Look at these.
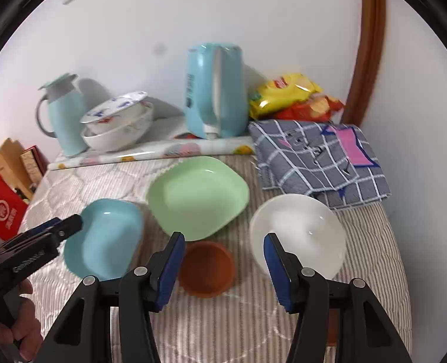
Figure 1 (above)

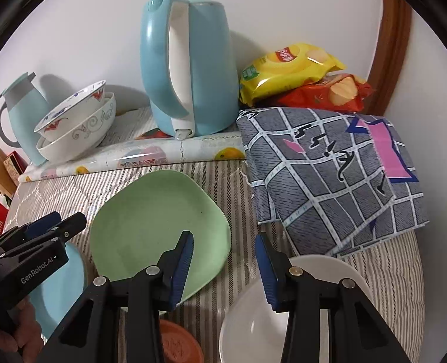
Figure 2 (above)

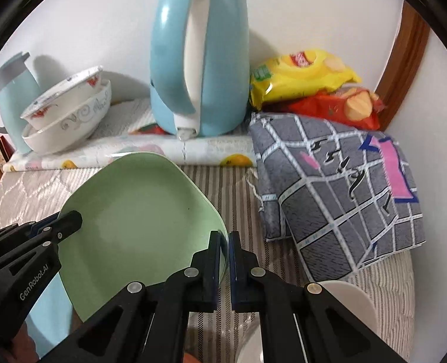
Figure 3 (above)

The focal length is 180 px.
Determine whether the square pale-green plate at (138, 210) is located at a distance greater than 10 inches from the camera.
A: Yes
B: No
B

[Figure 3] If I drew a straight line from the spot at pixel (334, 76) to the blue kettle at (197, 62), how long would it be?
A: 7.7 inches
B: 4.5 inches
A

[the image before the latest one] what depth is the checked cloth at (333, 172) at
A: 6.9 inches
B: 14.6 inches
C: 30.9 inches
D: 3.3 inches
A

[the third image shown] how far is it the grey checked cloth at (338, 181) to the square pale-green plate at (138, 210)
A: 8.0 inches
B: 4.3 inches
A

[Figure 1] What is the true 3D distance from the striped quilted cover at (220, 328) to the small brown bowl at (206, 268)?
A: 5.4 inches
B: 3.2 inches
B

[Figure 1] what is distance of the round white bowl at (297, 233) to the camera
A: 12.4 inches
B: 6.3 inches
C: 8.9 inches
C

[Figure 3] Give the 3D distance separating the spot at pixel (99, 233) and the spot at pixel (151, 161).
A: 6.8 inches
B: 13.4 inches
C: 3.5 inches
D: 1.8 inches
C

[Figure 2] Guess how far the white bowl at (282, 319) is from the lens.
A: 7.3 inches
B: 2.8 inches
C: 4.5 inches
C

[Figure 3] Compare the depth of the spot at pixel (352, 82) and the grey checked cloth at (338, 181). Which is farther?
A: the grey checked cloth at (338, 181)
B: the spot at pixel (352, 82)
B

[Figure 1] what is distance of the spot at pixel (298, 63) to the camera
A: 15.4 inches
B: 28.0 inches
A

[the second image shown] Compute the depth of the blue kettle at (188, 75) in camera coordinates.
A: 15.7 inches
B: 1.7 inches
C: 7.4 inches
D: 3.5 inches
C

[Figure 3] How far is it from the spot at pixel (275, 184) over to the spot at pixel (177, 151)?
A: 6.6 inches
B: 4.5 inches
B

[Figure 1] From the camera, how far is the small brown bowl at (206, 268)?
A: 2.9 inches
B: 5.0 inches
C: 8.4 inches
C

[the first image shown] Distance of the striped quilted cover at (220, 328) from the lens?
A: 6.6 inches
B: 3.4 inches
A

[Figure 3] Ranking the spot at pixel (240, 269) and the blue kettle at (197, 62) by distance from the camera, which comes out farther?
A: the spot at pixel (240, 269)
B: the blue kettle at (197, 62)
B

